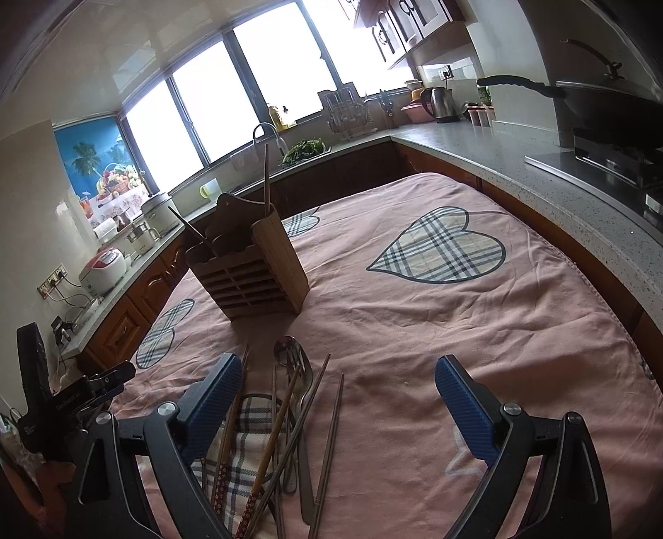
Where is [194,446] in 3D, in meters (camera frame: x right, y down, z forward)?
(-0.048, 0.055, 0.064)

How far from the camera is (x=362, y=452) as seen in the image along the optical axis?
0.18 metres

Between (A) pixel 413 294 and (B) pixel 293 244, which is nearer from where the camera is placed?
(A) pixel 413 294

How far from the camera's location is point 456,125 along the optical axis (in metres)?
0.96

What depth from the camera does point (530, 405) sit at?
14.4cm

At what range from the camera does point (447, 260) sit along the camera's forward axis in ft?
1.03

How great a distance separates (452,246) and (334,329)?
199mm

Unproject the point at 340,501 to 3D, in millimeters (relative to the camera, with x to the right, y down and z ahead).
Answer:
(3, 168, 145)

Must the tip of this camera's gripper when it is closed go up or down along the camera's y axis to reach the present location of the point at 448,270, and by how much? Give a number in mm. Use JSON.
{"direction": "up", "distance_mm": 54}

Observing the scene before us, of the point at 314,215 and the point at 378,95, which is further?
the point at 378,95

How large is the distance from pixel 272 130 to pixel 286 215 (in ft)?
2.53

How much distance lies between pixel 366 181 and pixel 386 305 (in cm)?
123.4

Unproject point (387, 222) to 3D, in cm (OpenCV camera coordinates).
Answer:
(9.7, -12.0, 47.6)

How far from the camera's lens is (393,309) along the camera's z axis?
292 mm

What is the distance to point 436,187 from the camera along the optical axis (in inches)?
20.39

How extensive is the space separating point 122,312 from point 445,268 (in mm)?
1310

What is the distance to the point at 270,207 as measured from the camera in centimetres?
32.8

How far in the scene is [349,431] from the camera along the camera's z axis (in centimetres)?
19.5

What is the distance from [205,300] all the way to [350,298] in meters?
0.34

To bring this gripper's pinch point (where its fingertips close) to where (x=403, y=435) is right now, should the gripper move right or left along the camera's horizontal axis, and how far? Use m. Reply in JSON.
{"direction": "right", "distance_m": 0.052}

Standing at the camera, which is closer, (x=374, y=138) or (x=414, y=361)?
(x=414, y=361)

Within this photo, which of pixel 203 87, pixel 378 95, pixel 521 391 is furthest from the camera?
pixel 203 87

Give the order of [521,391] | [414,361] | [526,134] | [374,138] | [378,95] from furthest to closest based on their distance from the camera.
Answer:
[378,95] → [374,138] → [526,134] → [414,361] → [521,391]

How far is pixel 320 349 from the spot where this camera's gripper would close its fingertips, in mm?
161

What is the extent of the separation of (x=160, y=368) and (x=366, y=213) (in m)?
0.52

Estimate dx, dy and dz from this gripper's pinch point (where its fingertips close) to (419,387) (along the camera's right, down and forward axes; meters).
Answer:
(0.070, 0.052, 0.070)

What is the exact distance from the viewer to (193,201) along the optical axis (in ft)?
6.39
